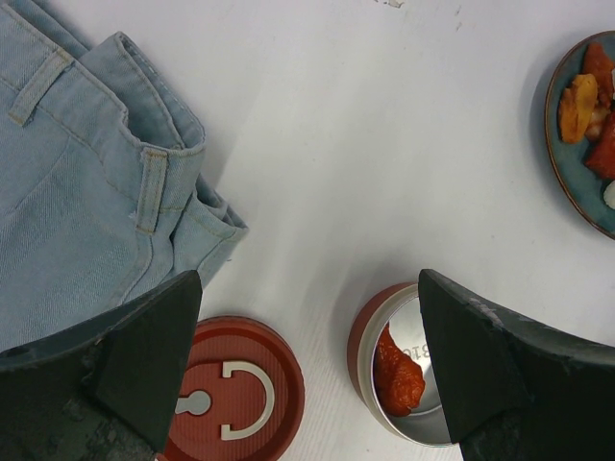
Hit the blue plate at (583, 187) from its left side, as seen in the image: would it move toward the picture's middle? no
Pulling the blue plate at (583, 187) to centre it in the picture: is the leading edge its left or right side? left
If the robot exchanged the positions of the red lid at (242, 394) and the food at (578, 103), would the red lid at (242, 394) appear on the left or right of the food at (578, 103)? right
